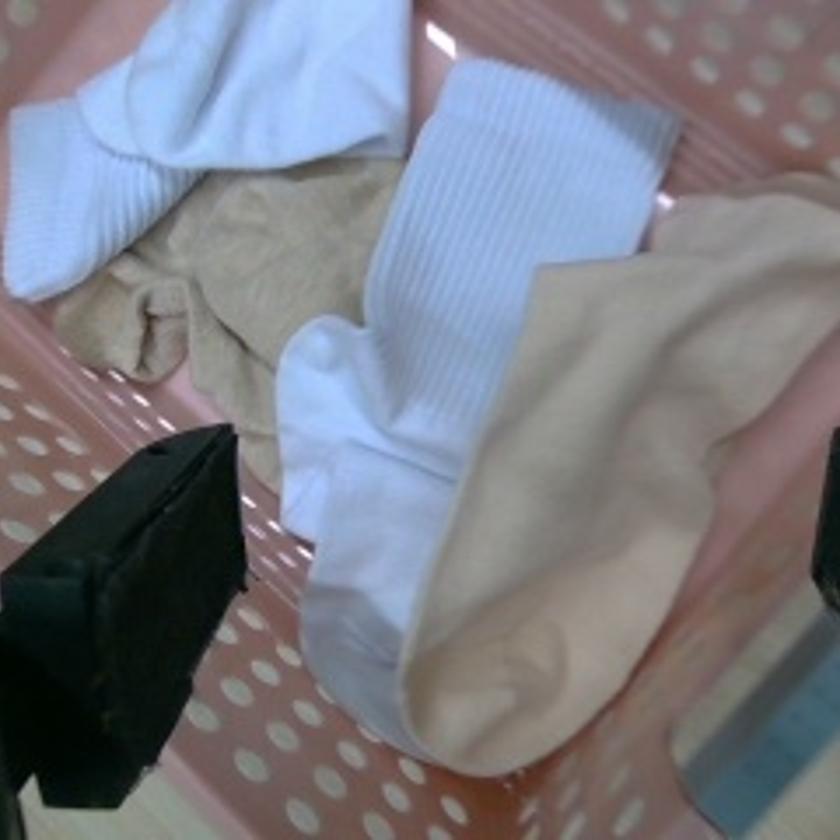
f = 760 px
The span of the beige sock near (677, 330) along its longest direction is 17.5 centimeters.
